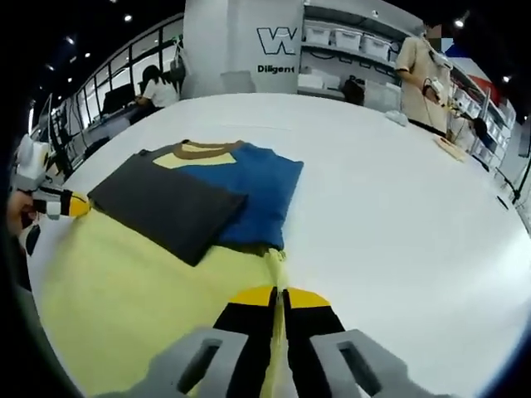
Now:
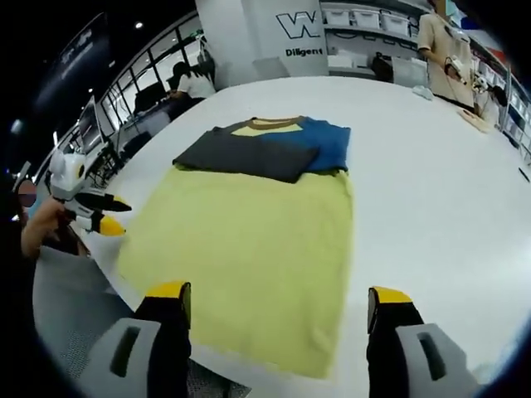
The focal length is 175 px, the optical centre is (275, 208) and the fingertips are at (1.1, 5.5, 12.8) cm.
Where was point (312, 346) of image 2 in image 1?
out of view
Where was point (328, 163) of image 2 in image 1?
[255, 231]
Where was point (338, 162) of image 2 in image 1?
[270, 231]
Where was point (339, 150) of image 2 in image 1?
[278, 202]
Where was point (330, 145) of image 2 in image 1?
[267, 192]
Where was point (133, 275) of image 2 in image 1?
out of view
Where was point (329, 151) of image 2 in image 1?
[263, 204]
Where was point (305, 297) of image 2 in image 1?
out of view
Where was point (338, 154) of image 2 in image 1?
[274, 212]
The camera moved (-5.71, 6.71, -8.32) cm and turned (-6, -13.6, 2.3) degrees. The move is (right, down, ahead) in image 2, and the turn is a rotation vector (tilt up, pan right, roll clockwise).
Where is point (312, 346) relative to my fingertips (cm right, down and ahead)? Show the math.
In image 1: out of view, so can't triangulate
Depth ≈ 11.0 cm
Right of the camera ≈ 3.1 cm
Down from the camera ≈ 11.5 cm
From the fingertips = (right, down, depth) − fingertips = (3.1, 11.5, 11.0) − (1.1, 5.5, 12.8) = (2.0, 6.0, -1.8) cm
Would the fingertips close on that exact spot? no
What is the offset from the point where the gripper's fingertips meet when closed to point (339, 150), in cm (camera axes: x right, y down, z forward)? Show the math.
In image 1: (278, 202)
Lens distortion: too large to triangulate
Depth ≈ 24.8 cm
Right of the camera ≈ 9.9 cm
Down from the camera ≈ -8.9 cm
From the fingertips = (right, down, depth) − fingertips = (9.9, -8.9, 24.8) − (1.1, 5.5, 12.8) = (8.8, -14.4, 12.0) cm
Would the fingertips close on that exact spot? no
